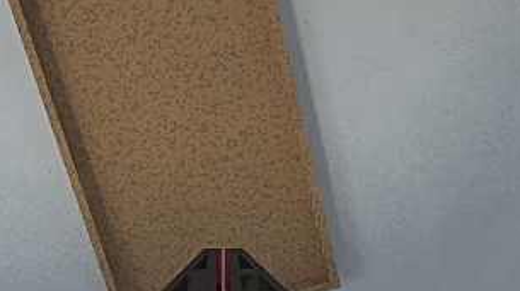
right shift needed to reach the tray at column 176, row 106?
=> No.
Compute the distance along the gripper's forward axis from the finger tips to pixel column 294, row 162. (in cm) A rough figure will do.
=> About 11 cm along the axis.
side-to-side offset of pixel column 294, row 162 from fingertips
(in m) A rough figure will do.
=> For pixel column 294, row 162: 0.04 m to the right.
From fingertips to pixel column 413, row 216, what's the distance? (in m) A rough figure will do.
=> About 0.16 m from pixel column 413, row 216.
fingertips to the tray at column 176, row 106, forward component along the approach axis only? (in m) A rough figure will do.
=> The tray at column 176, row 106: 0.11 m.
